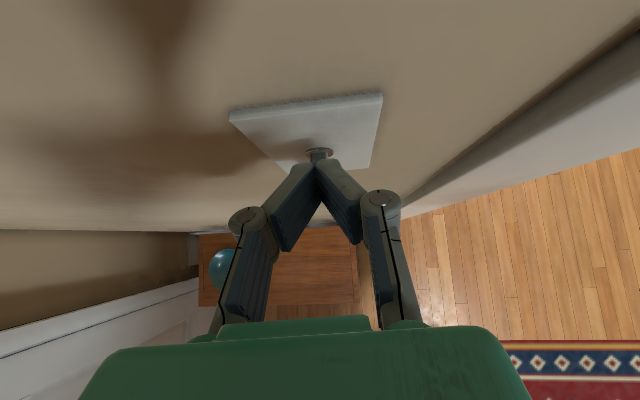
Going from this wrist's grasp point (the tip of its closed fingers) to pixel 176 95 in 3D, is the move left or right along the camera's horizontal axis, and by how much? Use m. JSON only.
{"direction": "left", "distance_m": 0.062}

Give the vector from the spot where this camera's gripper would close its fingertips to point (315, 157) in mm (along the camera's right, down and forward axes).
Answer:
(-2, -22, 40)

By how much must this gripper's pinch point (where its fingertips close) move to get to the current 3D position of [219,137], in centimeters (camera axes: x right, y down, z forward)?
(-6.1, -3.3, 2.7)

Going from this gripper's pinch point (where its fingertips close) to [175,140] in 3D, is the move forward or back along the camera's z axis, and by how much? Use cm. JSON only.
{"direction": "forward", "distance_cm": 2.8}

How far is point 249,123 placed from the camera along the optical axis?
0.125 meters

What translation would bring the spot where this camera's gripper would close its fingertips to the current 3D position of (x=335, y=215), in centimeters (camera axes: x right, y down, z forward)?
(0.8, 1.3, -1.0)

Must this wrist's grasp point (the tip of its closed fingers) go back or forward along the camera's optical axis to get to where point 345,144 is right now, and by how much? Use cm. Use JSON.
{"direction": "forward", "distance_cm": 3.5}

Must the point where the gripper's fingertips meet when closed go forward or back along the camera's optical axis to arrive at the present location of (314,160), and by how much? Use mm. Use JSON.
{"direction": "forward", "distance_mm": 38}

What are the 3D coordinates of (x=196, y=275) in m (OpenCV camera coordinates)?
(-0.689, 0.421, 1.387)

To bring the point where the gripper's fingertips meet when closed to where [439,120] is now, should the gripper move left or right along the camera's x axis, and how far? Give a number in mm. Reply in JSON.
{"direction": "right", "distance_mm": 72}

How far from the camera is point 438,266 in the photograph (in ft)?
4.136

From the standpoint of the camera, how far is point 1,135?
5.32 inches

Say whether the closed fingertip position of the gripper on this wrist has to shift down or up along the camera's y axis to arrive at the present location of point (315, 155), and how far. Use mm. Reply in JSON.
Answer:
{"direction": "up", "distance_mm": 24}

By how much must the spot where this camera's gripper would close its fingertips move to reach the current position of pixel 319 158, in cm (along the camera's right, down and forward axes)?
(0.0, -2.2, 3.9)

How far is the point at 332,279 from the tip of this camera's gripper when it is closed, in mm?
805

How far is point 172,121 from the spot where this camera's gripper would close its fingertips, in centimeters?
8.4

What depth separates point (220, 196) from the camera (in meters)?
0.354
